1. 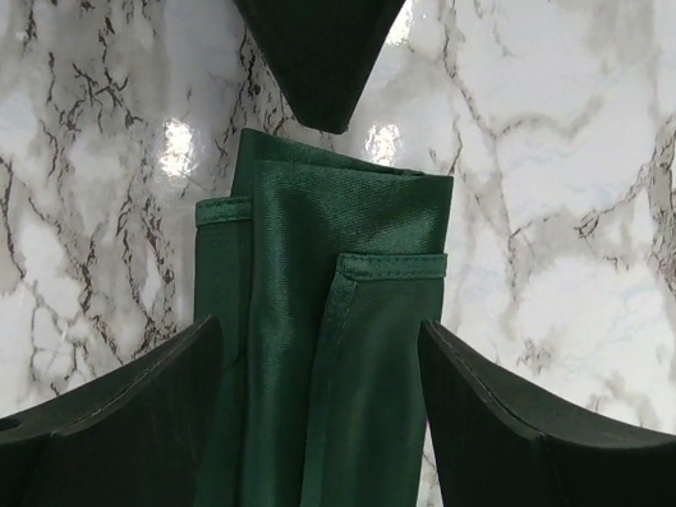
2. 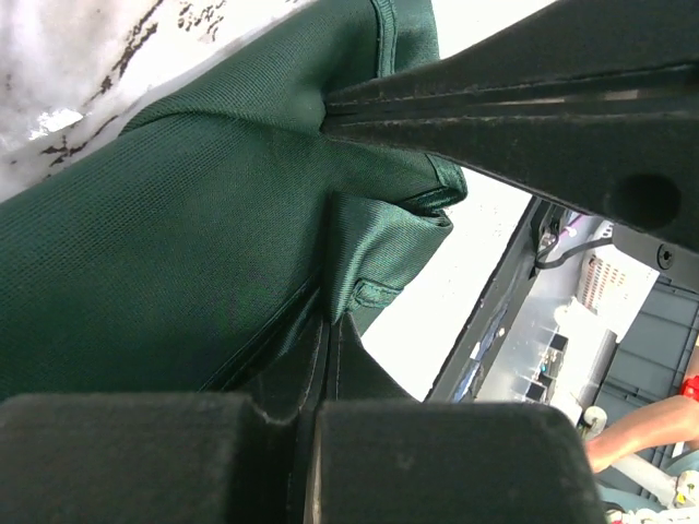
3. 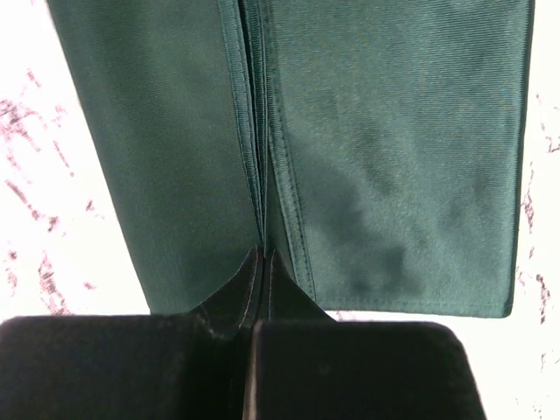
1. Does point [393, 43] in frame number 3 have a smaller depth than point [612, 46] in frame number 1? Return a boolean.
True
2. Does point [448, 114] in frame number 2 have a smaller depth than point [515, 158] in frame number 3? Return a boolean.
True
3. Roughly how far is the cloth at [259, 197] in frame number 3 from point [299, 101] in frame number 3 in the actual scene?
Approx. 41 millimeters.
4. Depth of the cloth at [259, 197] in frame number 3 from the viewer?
Approx. 142 millimeters.
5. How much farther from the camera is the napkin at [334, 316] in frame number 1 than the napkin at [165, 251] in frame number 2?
73 millimeters.
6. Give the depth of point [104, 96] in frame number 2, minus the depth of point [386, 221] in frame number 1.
-90 millimeters.
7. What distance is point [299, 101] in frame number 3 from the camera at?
Approx. 131 millimeters.
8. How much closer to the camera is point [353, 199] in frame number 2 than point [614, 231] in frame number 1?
92 millimeters.
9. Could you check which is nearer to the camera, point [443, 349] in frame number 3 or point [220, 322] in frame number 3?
Point [443, 349] in frame number 3.
